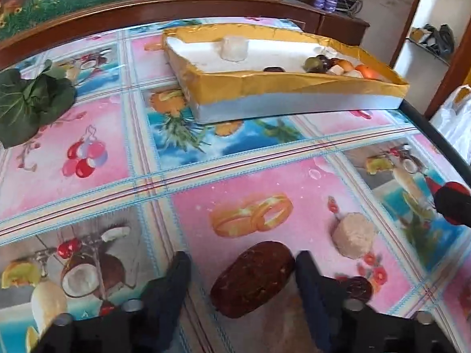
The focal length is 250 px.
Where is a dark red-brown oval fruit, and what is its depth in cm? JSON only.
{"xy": [252, 283], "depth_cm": 10.5}
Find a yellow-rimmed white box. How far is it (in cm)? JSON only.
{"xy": [284, 83], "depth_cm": 18.9}
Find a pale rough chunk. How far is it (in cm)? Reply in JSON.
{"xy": [353, 234], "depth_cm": 13.6}
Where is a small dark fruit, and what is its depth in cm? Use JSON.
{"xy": [358, 287], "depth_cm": 11.6}
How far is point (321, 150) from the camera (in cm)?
20.3
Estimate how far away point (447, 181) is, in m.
0.213
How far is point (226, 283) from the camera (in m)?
0.106
